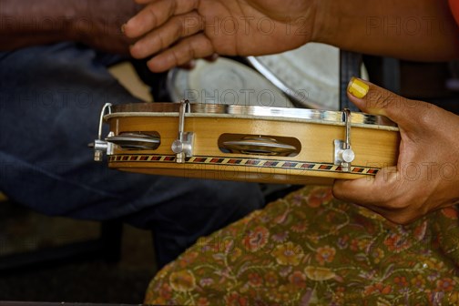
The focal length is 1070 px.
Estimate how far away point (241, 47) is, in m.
1.256
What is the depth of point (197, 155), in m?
0.893
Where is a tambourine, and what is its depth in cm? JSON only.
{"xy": [246, 141], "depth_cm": 87.2}
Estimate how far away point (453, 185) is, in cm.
96.8
